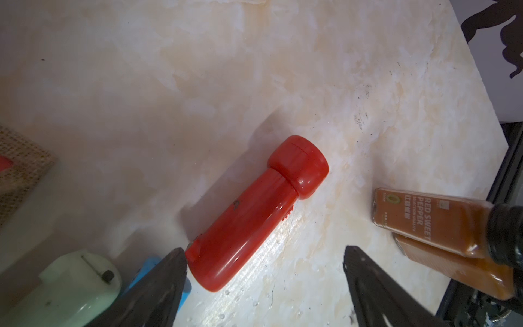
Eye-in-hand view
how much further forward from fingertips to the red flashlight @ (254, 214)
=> That'd be 3.7cm.
